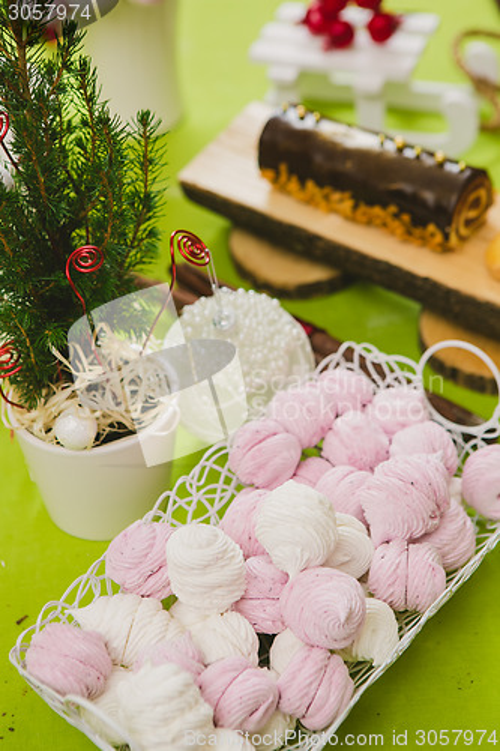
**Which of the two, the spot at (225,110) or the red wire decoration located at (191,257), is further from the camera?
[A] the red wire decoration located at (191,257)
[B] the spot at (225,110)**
B

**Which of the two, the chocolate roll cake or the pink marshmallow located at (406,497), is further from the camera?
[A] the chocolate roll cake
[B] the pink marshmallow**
A

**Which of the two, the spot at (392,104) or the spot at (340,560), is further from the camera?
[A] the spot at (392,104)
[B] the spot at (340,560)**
A

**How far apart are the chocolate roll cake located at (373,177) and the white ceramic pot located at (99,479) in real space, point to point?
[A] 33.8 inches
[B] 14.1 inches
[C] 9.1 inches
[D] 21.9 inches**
B

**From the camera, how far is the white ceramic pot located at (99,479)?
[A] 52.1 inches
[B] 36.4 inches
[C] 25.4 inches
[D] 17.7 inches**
B

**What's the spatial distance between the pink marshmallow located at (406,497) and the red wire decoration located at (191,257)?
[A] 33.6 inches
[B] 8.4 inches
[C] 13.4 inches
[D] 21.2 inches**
B

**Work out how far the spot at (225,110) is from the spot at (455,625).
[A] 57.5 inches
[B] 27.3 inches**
B

